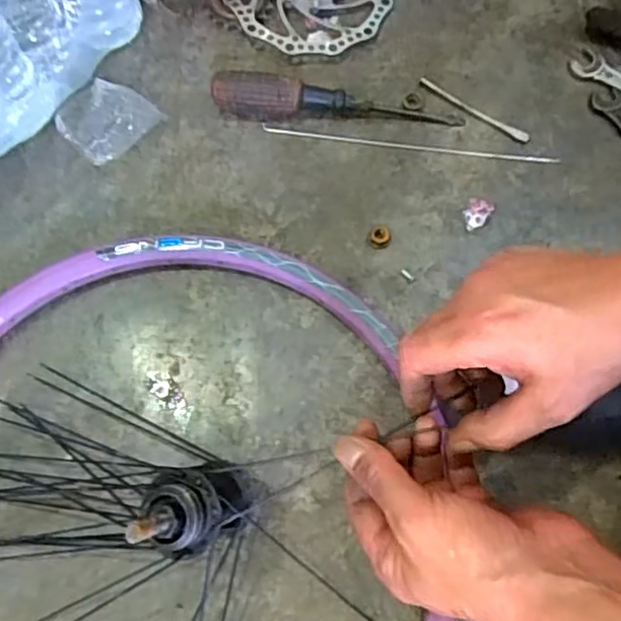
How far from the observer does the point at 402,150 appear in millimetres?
554

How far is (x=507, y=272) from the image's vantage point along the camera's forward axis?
12.90 inches

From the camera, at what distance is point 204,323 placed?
0.52 meters

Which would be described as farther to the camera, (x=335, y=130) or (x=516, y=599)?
(x=335, y=130)

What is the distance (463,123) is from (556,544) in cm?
37.9

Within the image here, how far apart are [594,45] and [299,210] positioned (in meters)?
0.30

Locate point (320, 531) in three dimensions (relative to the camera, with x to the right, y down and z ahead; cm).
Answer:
(0.7, 16.0, 47.2)

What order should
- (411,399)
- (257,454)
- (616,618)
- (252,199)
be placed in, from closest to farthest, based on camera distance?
(616,618) < (411,399) < (257,454) < (252,199)

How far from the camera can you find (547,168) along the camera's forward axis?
1.807 feet

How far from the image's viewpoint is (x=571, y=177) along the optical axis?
547 millimetres

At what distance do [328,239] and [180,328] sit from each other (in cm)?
14.0

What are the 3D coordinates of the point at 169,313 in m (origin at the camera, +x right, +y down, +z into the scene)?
(-0.113, 0.002, 0.521)

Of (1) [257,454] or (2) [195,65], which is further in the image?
(2) [195,65]

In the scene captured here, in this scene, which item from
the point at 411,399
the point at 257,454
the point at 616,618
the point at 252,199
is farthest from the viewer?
the point at 252,199

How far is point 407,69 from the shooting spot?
0.57 m

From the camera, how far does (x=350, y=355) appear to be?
1.670 ft

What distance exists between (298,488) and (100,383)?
6.78 inches

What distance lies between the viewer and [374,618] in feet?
1.49

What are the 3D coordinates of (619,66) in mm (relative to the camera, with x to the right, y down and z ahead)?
(274, -216, 576)

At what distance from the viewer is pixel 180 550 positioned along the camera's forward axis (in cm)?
36.2

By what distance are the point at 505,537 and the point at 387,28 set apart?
0.46 meters

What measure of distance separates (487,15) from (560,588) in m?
0.50

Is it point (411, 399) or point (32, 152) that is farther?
point (32, 152)
